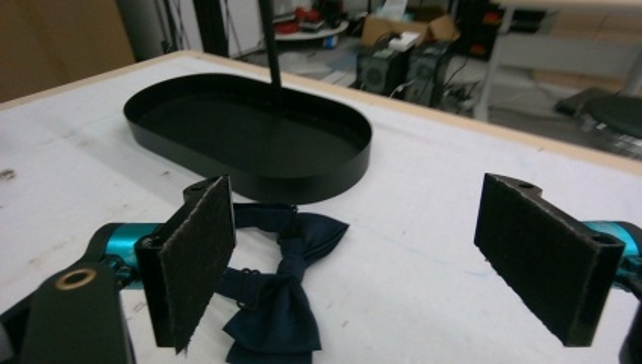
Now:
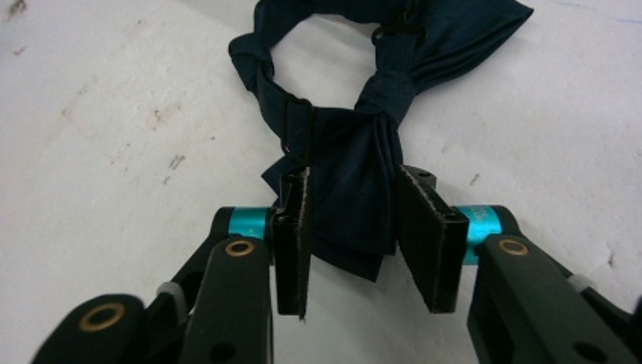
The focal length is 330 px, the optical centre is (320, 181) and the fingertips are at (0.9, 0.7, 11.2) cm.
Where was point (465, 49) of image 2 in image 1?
[323, 243]
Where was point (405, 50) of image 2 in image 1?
[297, 245]
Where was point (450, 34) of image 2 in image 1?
[315, 237]
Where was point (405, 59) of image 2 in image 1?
[298, 249]
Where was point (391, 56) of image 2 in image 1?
[291, 248]
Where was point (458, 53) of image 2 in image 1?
[320, 245]
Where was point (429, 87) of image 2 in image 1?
[311, 263]
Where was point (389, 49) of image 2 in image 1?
[290, 245]
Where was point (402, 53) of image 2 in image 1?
[296, 247]
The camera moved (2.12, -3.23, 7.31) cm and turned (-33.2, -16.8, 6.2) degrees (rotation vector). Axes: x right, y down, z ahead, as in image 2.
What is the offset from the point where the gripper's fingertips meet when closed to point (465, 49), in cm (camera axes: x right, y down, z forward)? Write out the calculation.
Match in image 1: (323, 243)
Lens distortion: too large to triangulate
Depth by eye ≈ 10.5 cm
Right of the camera = (x - centre x) · depth / focal length = (465 - 320) · 10.5 / 330 = 4.6 cm
Down from the camera = (y - centre y) · depth / focal length = (49 - 181) · 10.5 / 330 = -4.2 cm
Offset = (right, down, depth) - fingertips = (4.6, -4.2, 10.5) - (0.9, 0.7, 11.2) = (3.7, -4.9, -0.7) cm
Is that point where the fingertips would close? no
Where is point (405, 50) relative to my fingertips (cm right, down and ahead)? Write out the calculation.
Match in image 1: (297, 245)
Lens distortion: small
Corrected for the turn = (297, 245) rotated by (33.2, 16.8, -6.2) degrees = (396, 41)
Shift in x = 396 - 405 = -9 px, too small to triangulate
Depth by eye ≈ 10.3 cm
Right of the camera = (x - centre x) · depth / focal length = (405 - 320) · 10.3 / 330 = 2.7 cm
Down from the camera = (y - centre y) · depth / focal length = (50 - 181) · 10.3 / 330 = -4.1 cm
Offset = (right, down, depth) - fingertips = (2.7, -4.1, 10.3) - (0.9, 0.7, 11.2) = (1.8, -4.8, -0.9) cm
Is that point where the fingertips would close? no
